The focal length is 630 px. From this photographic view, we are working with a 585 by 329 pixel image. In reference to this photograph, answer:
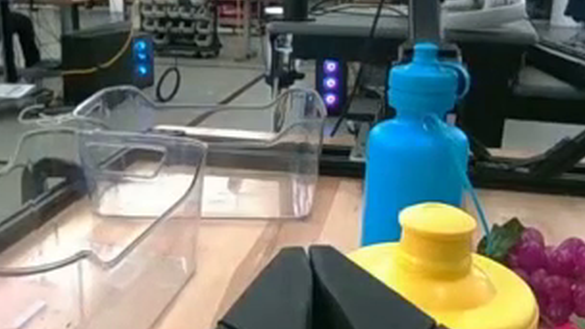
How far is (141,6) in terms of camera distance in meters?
5.446

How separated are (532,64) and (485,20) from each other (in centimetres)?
23.5

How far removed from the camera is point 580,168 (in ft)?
2.537

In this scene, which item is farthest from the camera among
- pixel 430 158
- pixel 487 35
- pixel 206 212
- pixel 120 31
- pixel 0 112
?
pixel 120 31

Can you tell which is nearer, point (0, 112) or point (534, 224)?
point (534, 224)

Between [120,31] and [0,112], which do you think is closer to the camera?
[0,112]

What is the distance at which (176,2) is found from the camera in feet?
17.894

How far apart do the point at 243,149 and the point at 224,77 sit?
456.1 cm

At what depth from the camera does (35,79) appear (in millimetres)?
4636

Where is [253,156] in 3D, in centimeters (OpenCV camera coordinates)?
(-5.1, -1.0, 78.1)

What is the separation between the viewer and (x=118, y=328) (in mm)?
393

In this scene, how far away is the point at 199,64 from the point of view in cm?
563.8

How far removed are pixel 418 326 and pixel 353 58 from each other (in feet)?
3.484

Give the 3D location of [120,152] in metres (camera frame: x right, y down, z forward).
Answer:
(-0.177, -0.012, 0.627)

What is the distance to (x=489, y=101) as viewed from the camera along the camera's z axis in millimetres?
1057

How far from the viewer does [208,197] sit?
2.225 feet

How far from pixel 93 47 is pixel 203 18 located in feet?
4.309

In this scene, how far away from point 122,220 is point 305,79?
688 mm

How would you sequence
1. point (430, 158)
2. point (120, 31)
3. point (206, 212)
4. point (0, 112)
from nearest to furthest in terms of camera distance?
point (430, 158) → point (206, 212) → point (0, 112) → point (120, 31)

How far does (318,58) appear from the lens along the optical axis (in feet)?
3.749

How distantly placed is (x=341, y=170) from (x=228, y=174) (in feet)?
0.459

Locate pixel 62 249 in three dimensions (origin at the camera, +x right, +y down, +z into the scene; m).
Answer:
(-0.210, 0.077, 0.554)
